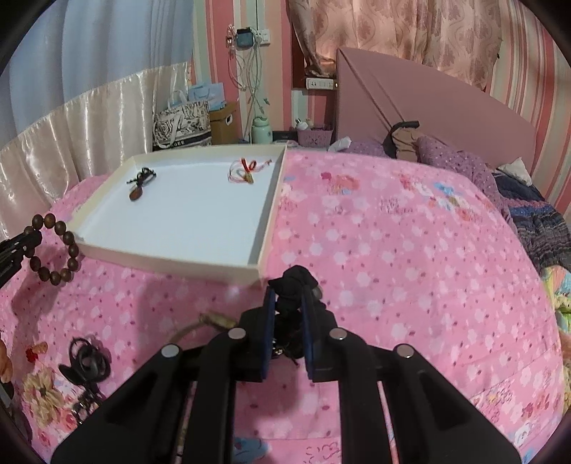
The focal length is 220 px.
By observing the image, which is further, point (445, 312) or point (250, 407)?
point (445, 312)

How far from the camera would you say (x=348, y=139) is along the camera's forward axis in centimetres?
99.0

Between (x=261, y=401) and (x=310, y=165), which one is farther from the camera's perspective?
(x=310, y=165)

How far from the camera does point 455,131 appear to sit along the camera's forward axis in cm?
94.5

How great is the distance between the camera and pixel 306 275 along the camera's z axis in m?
0.126

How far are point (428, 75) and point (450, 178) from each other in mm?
1016

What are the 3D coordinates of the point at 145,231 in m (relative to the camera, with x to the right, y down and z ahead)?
(-0.190, -0.003, 0.254)

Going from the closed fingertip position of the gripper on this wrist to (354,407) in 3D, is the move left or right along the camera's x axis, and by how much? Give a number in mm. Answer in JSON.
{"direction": "right", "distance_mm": 16}

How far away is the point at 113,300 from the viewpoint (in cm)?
18.1

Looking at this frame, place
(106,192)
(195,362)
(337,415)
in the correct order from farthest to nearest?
(106,192) → (337,415) → (195,362)

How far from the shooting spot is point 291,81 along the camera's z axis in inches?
38.49

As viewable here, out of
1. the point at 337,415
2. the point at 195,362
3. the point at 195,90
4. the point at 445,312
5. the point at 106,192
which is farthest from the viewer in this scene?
the point at 195,90

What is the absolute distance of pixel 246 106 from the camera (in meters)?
1.072

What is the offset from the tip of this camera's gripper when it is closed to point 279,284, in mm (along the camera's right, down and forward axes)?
(-5, -9, -9)

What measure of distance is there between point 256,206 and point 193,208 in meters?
0.090

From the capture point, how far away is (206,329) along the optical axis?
0.170 m

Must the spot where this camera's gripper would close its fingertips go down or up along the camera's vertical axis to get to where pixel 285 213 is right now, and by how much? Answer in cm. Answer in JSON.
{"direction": "up", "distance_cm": 6.3}

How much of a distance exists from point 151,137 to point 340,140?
0.867m

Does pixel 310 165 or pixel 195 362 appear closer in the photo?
pixel 195 362

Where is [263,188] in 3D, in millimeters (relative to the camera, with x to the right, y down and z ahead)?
(-33, -65, 309)

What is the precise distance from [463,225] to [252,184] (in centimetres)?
32.2

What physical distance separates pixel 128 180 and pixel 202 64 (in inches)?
38.63

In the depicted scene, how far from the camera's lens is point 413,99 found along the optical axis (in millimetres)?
885

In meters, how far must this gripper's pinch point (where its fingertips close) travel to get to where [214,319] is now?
0.061

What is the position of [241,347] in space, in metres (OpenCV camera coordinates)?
(-0.016, 0.040, 0.069)

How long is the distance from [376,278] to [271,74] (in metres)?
1.174

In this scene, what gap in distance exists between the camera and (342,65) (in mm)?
823
